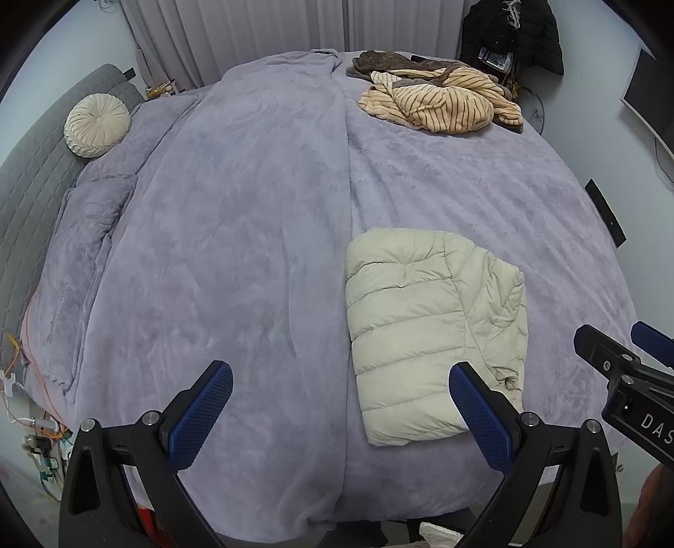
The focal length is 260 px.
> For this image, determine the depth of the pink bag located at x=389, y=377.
Can't see any pink bag.
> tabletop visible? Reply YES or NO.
NO.
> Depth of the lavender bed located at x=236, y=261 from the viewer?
About 435 millimeters.
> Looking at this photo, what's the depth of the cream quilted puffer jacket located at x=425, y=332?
About 279 millimeters.
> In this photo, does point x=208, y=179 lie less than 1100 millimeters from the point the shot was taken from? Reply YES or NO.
YES.
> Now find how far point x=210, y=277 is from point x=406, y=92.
About 685 millimeters.
